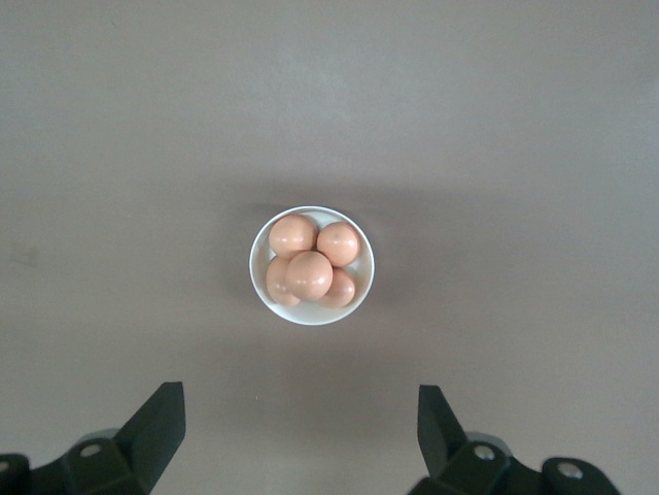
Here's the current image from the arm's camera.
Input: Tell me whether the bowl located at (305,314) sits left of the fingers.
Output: Yes.
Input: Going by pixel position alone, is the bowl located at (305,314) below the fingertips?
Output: No.
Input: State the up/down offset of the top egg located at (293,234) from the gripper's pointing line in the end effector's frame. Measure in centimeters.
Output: Up 4.9 cm.
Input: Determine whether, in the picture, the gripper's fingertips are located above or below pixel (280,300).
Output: Below.
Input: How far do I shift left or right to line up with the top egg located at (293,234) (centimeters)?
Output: Left 2.2 cm.
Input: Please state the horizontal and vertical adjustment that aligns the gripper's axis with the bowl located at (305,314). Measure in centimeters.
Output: Left 1.4 cm, down 3.3 cm.
